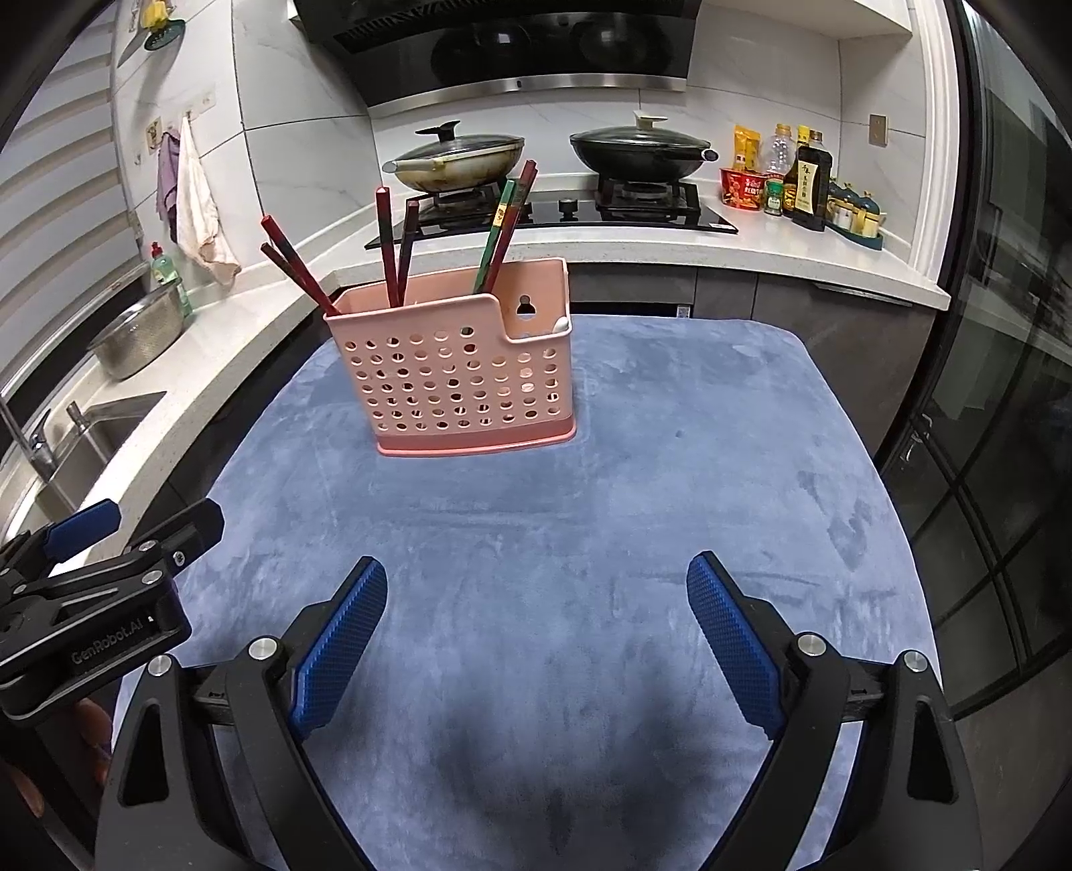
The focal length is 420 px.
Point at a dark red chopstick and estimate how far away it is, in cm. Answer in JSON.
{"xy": [303, 277], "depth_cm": 23.4}
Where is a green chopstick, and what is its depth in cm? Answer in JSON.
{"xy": [508, 189], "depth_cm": 26.7}
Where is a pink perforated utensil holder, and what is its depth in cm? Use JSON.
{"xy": [455, 370], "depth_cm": 30.5}
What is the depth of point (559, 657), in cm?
23.3
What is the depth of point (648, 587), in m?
0.26
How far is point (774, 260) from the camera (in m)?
0.59
